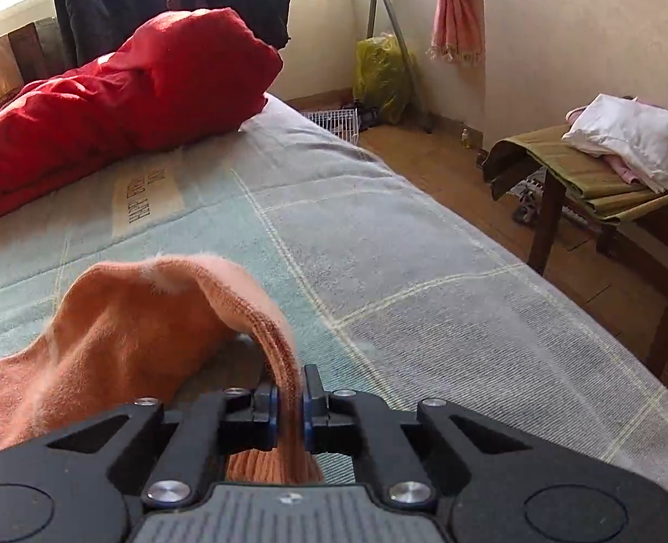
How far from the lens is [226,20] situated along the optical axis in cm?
45.9

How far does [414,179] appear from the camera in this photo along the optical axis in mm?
1493

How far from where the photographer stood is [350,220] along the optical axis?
328 mm

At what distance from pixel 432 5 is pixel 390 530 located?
1.909 m

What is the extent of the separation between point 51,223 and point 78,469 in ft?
1.444

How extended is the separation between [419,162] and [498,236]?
1.850 feet

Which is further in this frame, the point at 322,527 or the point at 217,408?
the point at 217,408

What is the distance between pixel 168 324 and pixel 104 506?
0.147 m

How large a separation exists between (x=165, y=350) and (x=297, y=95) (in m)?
2.319

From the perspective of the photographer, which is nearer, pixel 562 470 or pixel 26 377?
pixel 562 470

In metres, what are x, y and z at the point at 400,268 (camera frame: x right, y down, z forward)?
(0.045, -0.002, 0.275)

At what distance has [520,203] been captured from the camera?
1.197 m

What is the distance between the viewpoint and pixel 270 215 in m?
0.342

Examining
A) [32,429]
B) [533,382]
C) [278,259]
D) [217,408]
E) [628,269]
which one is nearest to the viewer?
[217,408]

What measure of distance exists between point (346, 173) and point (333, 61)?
211.5 cm

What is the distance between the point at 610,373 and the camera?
20.8 centimetres

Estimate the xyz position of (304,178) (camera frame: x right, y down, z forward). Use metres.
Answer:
(-0.028, -0.092, 0.398)

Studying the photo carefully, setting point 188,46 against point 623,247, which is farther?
point 623,247

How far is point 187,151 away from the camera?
19.19 inches

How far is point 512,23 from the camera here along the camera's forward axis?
1090 millimetres

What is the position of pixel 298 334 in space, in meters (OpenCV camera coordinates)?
(-0.020, 0.036, 0.233)

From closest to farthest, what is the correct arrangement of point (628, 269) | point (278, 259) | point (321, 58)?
point (278, 259) < point (628, 269) < point (321, 58)

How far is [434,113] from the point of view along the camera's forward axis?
182.6 centimetres
